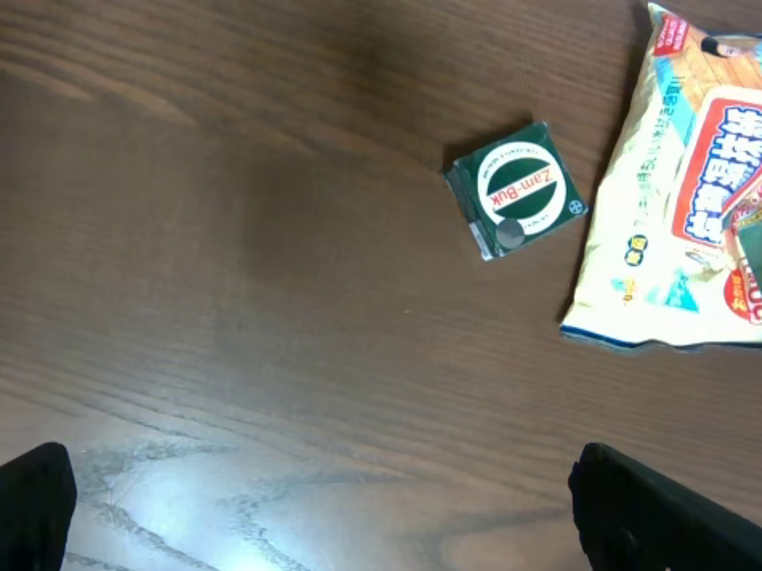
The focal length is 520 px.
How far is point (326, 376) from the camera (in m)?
0.310
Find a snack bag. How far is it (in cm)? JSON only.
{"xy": [725, 122], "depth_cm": 28.7}
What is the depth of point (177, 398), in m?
0.298
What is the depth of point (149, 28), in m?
0.309
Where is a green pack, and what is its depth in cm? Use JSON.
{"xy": [512, 185], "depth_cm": 30.4}
